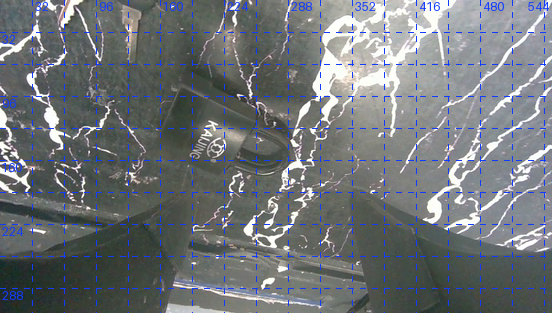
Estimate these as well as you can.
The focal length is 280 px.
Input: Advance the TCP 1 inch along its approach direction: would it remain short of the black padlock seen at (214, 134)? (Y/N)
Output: Y.
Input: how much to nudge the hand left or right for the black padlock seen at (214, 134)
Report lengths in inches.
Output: Left: 1.1 inches.
